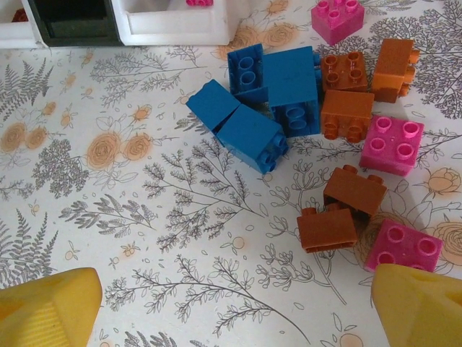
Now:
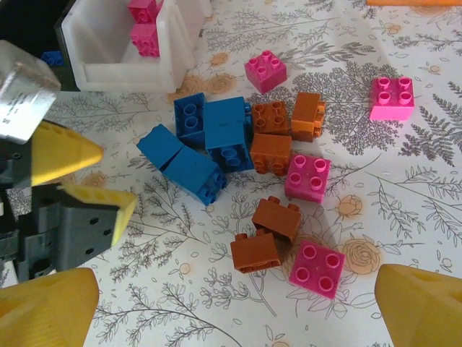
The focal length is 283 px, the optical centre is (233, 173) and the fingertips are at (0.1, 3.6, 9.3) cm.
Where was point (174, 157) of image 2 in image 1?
[229, 117]
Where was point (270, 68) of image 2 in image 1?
[344, 12]
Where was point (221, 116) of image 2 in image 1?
[287, 68]
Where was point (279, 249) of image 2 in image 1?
[352, 227]
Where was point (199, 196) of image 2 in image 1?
[258, 163]
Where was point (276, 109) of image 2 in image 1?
[352, 61]
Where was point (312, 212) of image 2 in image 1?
[394, 187]
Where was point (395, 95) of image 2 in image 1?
out of view
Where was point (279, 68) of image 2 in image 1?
[355, 11]
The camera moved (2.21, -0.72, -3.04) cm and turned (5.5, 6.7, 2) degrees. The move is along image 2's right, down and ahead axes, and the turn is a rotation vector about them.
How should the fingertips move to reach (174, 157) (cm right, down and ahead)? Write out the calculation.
In image 1: (229, 117)
Lens distortion: small
Corrected for the turn = (229, 117) rotated by (-5.5, -6.7, -2) degrees = (194, 145)
Parallax in x = 194 - 174 = 20 px
Pixels from centre = 194 - 233 = -39 px
Depth = (focal length * move right - pixels from centre * move ahead) / parallax = (283 * 2.21 - (-39) * (-3.04)) / 20 = (625.43 - 118.56) / 20 = 506.87 / 20 = 25.3 cm
Right of the camera = (x - centre x) * depth / focal length = (174 - 233) * 25.3 / 283 = -5.3 cm
Down from the camera = (y - centre y) * depth / focal length = (157 - 173) * 25.3 / 283 = -1.4 cm
Offset = (right, down, depth) - fingertips = (-5.3, -1.4, 25.3) - (0.1, 3.6, 9.3) = (-5.4, -5.0, 16.0) cm
Would the fingertips close on that exact spot? no
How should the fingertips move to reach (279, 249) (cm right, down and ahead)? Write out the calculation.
In image 1: (352, 227)
Lens distortion: small
Corrected for the turn = (352, 227) rotated by (-5.5, -6.7, -2) degrees = (319, 249)
Parallax in x = 319 - 279 = 40 px
Pixels from centre = 319 - 233 = 86 px
Depth = (focal length * move right - pixels from centre * move ahead) / parallax = (283 * 2.21 - 86 * (-3.04)) / 40 = (625.43 - (-261.44)) / 40 = 886.87 / 40 = 22.2 cm
Right of the camera = (x - centre x) * depth / focal length = (279 - 233) * 22.2 / 283 = 3.6 cm
Down from the camera = (y - centre y) * depth / focal length = (249 - 173) * 22.2 / 283 = 6.0 cm
Offset = (right, down, depth) - fingertips = (3.6, 6.0, 22.2) - (0.1, 3.6, 9.3) = (3.5, 2.4, 12.9) cm
Would the fingertips close on that exact spot? no
